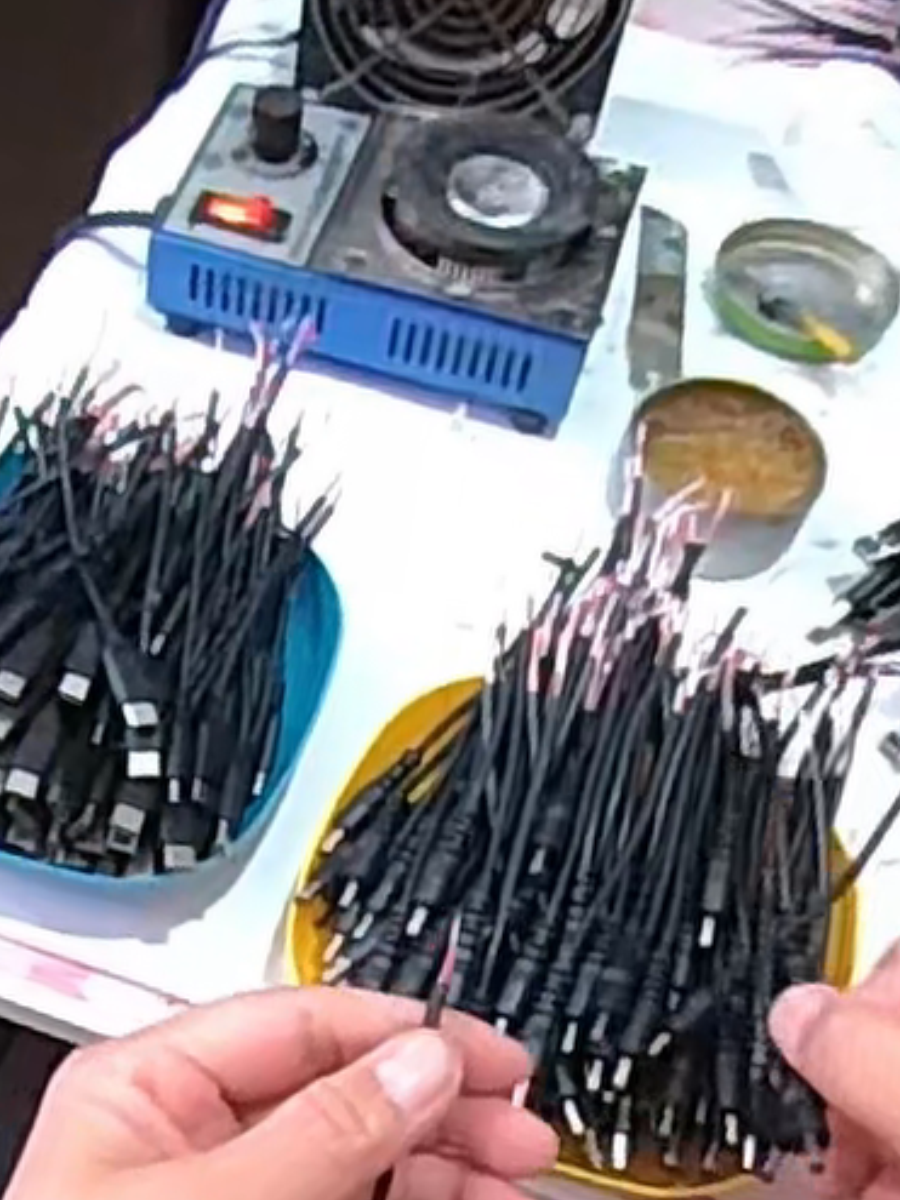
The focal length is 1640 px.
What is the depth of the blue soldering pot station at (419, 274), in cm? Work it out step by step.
Opposite edges: (168, 198), (601, 321)
Actual size ~ 15.5 cm
Apparent size = sqrt((601 - 168)**2 + (321 - 198)**2) = 450 px
Depth = focal length * actual size / apparent size = 1640 * 15.5 / 450 = 56.5 cm
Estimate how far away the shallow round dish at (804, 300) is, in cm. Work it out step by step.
Opposite edges: (707, 291), (899, 291)
Actual size ~ 7.0 cm
Apparent size = 899 - 707 = 192 px
Depth = focal length * actual size / apparent size = 1640 * 7.0 / 192 = 59.8 cm
